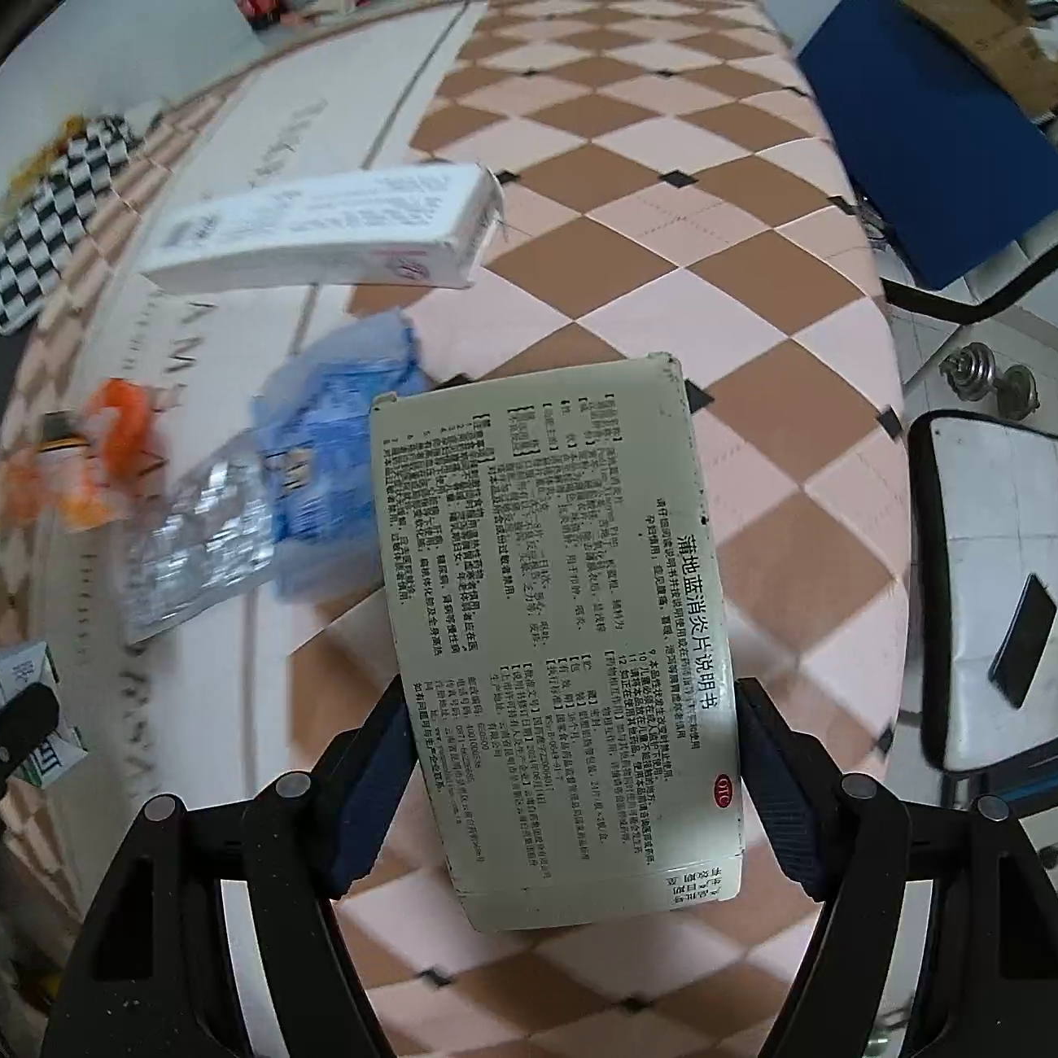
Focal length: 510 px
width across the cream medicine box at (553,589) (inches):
3.0
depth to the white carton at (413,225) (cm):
15.5
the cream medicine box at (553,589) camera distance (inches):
4.4
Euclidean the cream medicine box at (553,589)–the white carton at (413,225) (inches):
5.9
